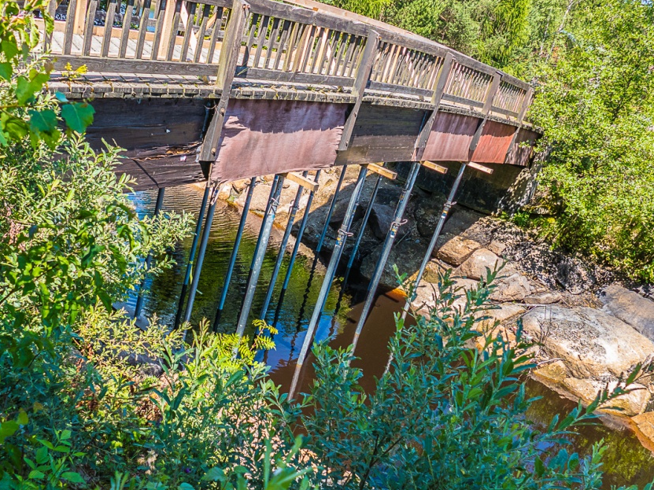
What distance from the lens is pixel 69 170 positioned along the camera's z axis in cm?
366

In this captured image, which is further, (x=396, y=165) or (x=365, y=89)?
(x=396, y=165)

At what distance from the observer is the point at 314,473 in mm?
2243

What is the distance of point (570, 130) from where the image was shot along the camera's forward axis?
50.8 ft

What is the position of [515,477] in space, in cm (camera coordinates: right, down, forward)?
(71, 88, 220)

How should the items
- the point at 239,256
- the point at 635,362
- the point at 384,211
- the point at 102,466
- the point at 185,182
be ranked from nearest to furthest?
the point at 102,466 → the point at 185,182 → the point at 635,362 → the point at 239,256 → the point at 384,211

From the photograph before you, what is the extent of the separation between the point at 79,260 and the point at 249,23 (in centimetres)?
360

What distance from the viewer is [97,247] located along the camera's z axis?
2.05 meters

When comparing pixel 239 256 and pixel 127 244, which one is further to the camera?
pixel 239 256

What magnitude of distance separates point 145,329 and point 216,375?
5.94 feet

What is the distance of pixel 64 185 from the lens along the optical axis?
10.8 feet

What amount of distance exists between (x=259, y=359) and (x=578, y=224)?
1103 centimetres

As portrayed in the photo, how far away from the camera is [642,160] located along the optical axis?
1482 centimetres

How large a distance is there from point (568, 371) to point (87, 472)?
12263mm

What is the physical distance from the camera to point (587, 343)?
44.6 feet

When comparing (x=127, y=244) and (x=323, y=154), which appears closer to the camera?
(x=127, y=244)

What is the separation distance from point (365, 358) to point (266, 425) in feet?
32.2

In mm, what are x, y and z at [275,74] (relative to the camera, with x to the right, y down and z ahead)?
(-540, -1764, 5827)

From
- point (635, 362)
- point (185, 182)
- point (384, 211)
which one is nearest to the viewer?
point (185, 182)

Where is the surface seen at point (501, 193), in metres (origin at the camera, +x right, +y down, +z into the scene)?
(5.64, -1.68, 18.71)

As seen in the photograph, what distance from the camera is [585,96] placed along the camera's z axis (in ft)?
50.9

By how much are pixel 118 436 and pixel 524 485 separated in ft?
7.11

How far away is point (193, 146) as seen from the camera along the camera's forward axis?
5163 millimetres
